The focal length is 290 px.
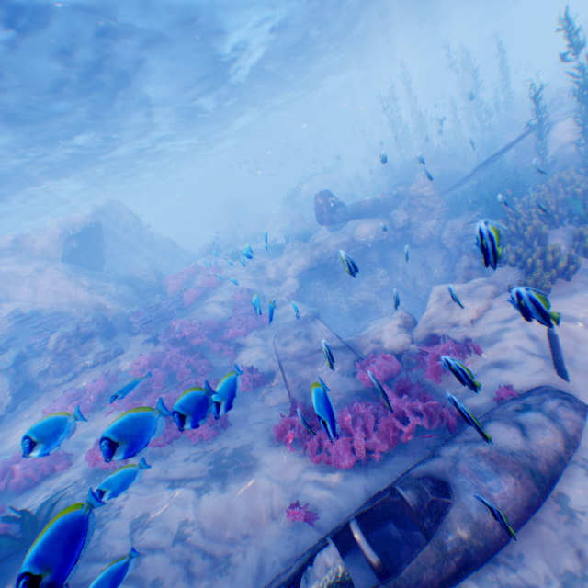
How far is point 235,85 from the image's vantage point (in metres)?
23.3

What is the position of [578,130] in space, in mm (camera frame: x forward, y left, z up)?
(12953, -12528, 7185)

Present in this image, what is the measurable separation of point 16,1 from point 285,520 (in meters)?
15.0

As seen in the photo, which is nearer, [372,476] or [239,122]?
[372,476]

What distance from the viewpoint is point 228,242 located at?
28859mm

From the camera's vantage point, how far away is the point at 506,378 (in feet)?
19.2

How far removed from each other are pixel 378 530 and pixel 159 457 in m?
5.29

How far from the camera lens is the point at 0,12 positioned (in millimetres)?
8555

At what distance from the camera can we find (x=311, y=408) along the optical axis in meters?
7.00

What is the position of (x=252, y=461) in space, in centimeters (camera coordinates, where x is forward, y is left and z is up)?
(632, 90, -360)

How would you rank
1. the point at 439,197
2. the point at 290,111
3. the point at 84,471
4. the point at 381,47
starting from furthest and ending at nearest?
the point at 290,111 → the point at 381,47 → the point at 439,197 → the point at 84,471

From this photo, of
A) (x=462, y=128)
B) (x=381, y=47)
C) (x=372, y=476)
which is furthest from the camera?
(x=381, y=47)

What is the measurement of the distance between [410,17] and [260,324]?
1344 inches

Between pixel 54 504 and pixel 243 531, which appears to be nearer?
pixel 243 531

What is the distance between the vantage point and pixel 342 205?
54.1 feet

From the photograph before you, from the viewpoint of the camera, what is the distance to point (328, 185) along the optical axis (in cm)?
3238

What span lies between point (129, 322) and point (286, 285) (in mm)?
8486

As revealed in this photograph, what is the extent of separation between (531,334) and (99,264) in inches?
900

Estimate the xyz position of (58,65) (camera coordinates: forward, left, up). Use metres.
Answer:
(11.74, 9.41, 9.12)

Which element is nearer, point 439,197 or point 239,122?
point 439,197

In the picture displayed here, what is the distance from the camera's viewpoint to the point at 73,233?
17.6 metres

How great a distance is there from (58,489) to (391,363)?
8366 mm

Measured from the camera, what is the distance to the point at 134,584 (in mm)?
4359
